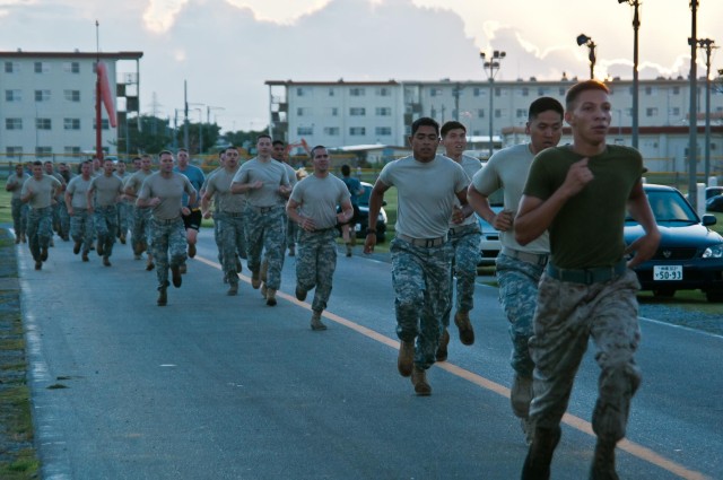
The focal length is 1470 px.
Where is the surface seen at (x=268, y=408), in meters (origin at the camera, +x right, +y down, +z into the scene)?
(-0.63, 1.14, 9.93)

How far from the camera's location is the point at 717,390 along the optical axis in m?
10.7

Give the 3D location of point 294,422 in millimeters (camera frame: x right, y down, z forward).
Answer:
(-426, 1161, 9305)

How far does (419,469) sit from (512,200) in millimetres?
2060

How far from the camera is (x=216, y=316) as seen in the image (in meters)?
16.6

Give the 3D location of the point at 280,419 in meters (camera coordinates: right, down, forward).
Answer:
(-0.52, 1.16, 9.45)

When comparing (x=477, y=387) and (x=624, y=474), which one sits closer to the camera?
(x=624, y=474)

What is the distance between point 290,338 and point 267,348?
2.86ft

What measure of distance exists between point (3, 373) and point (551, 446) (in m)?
6.27

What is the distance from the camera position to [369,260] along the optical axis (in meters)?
28.2

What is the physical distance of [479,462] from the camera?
7953 millimetres

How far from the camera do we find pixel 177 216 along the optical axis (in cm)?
1902

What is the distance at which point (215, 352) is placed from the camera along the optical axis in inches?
518

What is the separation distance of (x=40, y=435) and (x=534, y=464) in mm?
3485

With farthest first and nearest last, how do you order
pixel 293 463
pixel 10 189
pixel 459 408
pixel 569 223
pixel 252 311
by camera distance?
pixel 10 189 → pixel 252 311 → pixel 459 408 → pixel 293 463 → pixel 569 223

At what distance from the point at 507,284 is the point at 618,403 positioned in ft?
8.92

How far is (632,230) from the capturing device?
18.7m

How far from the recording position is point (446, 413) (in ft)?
31.4

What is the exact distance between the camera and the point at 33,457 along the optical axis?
8242 millimetres

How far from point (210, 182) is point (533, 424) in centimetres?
1404

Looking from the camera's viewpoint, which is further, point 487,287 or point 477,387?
point 487,287

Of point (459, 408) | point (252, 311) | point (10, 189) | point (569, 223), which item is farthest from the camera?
point (10, 189)

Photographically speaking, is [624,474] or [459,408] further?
[459,408]
